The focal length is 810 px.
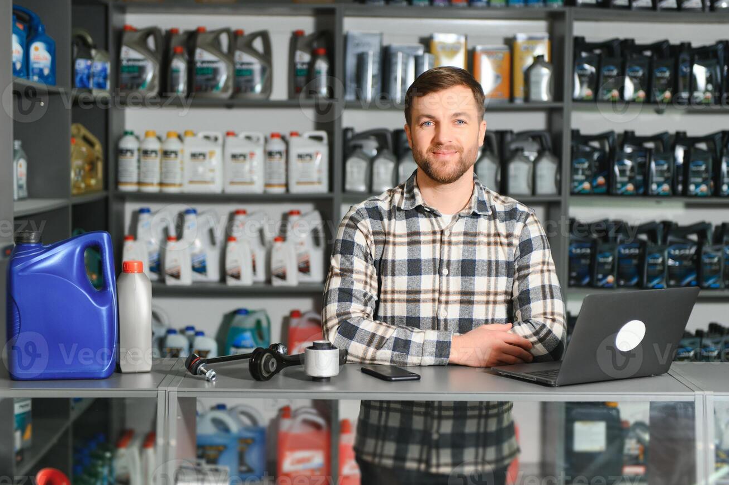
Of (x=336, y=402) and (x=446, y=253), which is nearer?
(x=336, y=402)

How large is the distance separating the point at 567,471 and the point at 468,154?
3.24ft

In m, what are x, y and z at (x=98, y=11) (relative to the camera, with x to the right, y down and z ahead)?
(-1.26, -1.09, 3.84)

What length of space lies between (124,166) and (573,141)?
2171 millimetres

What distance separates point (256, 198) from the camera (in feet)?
13.2

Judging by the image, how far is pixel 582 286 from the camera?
3.93 meters

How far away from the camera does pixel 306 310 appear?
415cm

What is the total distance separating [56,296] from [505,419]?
808 mm

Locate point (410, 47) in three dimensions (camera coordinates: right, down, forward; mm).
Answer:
(218, -930, 3874)

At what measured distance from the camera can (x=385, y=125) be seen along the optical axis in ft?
13.5

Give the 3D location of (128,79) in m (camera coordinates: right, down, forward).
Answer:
(-1.12, -0.78, 3.85)

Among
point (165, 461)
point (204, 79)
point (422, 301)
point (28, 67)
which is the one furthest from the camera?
point (204, 79)

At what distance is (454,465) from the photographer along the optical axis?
1172 mm

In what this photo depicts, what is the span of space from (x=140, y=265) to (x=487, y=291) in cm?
94

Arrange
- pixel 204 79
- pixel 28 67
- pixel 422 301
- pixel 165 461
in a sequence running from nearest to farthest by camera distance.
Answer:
pixel 165 461 < pixel 422 301 < pixel 28 67 < pixel 204 79

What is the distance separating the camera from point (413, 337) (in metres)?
1.81

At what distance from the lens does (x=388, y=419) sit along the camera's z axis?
1.29m

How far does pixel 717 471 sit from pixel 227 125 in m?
3.24

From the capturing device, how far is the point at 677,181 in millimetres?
3922

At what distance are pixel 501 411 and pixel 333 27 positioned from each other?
3.05m

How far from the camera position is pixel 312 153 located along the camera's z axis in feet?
12.7

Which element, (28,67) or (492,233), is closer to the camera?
(492,233)
